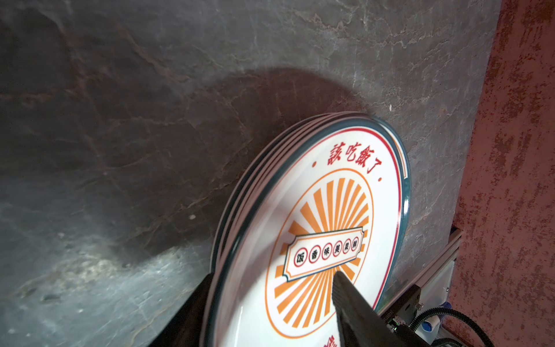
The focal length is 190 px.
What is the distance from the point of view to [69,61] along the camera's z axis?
7.6 centimetres

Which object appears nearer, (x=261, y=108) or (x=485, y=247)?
(x=261, y=108)

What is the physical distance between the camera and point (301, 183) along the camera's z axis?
105 mm

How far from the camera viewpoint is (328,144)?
108 mm

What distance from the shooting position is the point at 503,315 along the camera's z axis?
42.3 centimetres

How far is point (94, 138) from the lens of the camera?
8.4 centimetres

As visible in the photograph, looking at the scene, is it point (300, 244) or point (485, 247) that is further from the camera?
point (485, 247)

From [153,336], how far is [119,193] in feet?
0.278

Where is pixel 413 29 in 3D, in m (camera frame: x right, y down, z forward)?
(0.136, -0.131, 0.191)

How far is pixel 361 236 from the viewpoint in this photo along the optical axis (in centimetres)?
16.2

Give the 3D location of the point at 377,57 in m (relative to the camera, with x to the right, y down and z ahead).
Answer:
(0.090, -0.095, 0.172)

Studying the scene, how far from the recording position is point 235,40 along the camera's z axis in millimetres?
107

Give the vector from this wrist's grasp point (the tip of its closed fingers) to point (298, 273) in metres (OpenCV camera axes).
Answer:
(0.015, 0.008, 0.027)

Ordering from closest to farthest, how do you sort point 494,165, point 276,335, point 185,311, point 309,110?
1. point 185,311
2. point 276,335
3. point 309,110
4. point 494,165

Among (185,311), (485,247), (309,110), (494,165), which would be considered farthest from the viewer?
(485,247)

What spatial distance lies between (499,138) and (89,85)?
1.913ft

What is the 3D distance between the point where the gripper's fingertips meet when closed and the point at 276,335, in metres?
0.046

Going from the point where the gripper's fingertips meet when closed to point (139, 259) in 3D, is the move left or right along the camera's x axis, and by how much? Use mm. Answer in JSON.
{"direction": "left", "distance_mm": 71}

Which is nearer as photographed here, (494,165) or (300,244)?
(300,244)

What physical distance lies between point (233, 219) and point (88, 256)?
6.9cm

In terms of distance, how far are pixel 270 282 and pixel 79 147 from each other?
106 mm

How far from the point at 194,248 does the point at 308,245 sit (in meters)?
0.070

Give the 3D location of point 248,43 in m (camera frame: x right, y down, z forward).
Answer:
(-0.015, -0.068, 0.110)

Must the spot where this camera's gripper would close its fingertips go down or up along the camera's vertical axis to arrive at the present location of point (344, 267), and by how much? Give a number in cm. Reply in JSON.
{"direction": "down", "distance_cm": 1.9}

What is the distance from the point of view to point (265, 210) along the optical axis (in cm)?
9.1

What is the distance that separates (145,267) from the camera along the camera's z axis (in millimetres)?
106

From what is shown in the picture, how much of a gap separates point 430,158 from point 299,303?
269 mm
